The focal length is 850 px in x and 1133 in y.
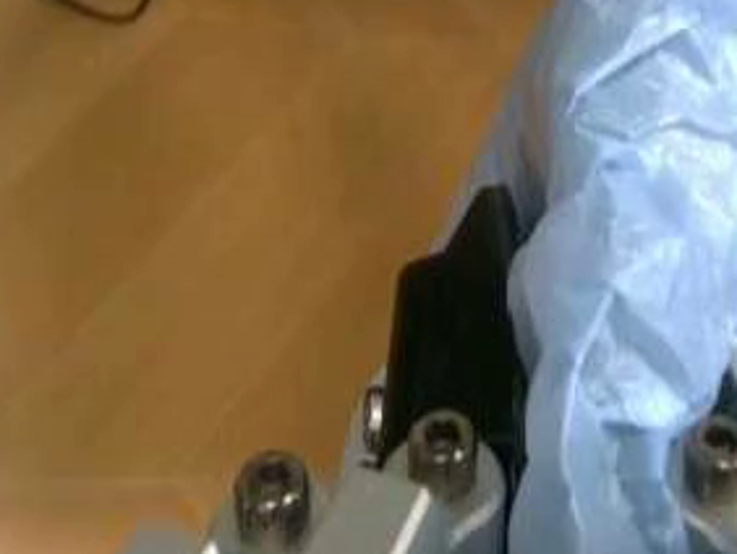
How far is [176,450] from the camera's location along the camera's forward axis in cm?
84.4

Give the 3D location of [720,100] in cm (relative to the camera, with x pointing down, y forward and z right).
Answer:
(-1.3, 8.2, 3.6)

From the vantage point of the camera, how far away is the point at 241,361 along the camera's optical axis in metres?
0.882

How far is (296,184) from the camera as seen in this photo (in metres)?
0.952

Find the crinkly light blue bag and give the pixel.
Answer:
[641, 317]

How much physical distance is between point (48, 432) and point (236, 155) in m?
0.284

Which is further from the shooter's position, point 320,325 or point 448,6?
point 448,6

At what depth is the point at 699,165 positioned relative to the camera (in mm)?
82

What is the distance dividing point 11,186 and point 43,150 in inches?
1.63

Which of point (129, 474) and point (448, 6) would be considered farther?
point (448, 6)

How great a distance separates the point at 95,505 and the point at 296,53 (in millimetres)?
430

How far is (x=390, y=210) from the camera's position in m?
0.972

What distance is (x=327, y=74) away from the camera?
3.281ft

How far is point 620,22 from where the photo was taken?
85mm

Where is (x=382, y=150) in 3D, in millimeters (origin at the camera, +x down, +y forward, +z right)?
(-110, 989, 21)

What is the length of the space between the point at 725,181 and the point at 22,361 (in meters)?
0.835

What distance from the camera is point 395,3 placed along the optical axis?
3.452 feet

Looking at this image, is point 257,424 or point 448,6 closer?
point 257,424
